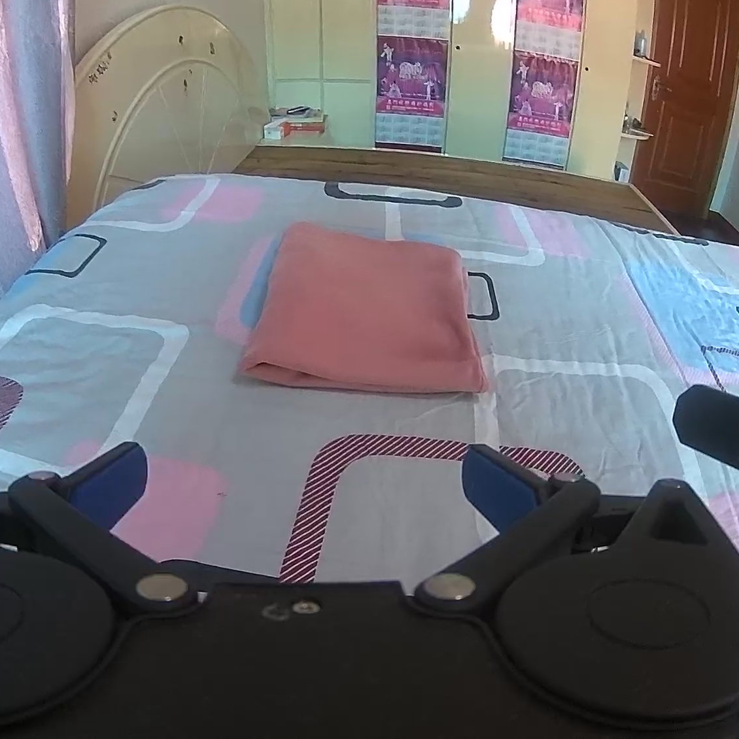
(1) For a 600 millimeters opening, is the pink garment narrow enough? Format: JSON
Solution: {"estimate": true}
(2) When you look at this photo, can you tell me which of the two, the patterned bedsheet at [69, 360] or the headboard, is positioned farther away from the camera that took it? Format: JSON
Solution: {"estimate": "headboard"}
